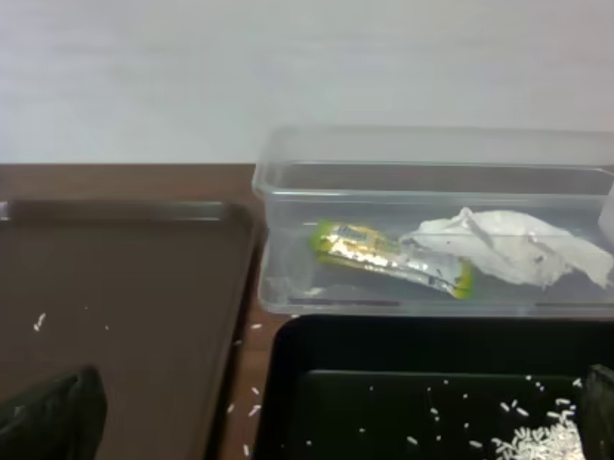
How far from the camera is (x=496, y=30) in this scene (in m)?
0.53

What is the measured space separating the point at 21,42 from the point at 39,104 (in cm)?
7.0

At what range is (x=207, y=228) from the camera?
1.573ft

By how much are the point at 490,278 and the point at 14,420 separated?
0.37m

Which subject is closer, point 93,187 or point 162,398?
point 162,398

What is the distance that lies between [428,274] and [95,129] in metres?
0.45

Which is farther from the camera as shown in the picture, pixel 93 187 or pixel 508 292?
pixel 93 187

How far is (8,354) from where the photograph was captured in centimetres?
33.6

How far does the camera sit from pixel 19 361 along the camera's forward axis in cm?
33.0

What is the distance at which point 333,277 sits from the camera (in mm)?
396

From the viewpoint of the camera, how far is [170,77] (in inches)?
22.45

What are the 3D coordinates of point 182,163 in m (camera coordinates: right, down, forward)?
(-0.157, -0.085, 0.622)

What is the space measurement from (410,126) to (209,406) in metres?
0.42

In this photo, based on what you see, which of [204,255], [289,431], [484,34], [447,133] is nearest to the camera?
[289,431]

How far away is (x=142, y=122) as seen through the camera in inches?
23.55

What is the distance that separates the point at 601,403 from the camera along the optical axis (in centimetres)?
8.5

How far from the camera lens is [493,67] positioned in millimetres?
550

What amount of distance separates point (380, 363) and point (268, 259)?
0.14 metres

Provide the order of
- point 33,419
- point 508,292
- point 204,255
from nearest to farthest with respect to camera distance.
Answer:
point 33,419
point 508,292
point 204,255

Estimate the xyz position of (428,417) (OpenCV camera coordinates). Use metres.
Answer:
(0.073, 0.113, 0.283)

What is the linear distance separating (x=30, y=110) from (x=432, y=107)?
1.597 feet

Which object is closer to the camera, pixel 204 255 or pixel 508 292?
pixel 508 292

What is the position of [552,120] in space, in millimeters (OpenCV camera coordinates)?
(306, -137, 579)
